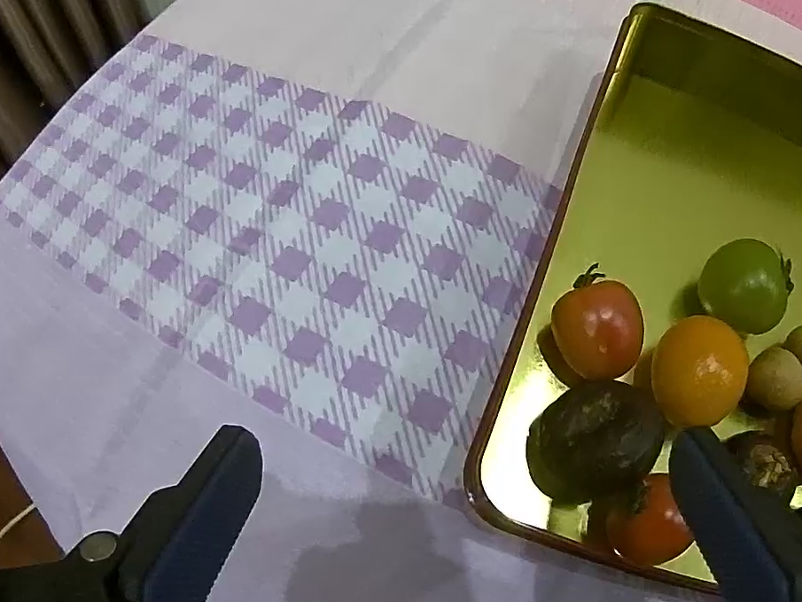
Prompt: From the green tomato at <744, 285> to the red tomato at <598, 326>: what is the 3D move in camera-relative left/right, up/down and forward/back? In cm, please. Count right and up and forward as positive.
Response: [-6.0, -1.3, -0.9]

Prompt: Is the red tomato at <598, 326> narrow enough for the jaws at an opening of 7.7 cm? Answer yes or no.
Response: Yes.

